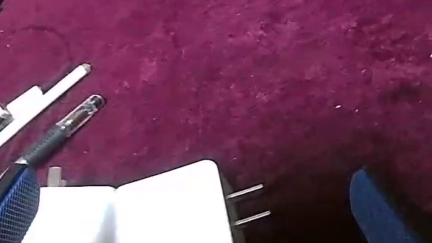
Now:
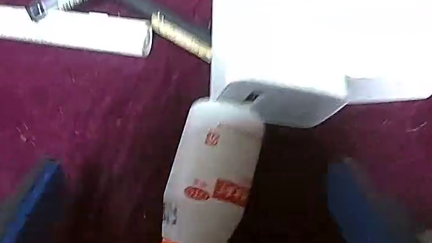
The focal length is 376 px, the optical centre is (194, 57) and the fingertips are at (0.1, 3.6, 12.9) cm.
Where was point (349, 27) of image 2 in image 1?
[130, 229]
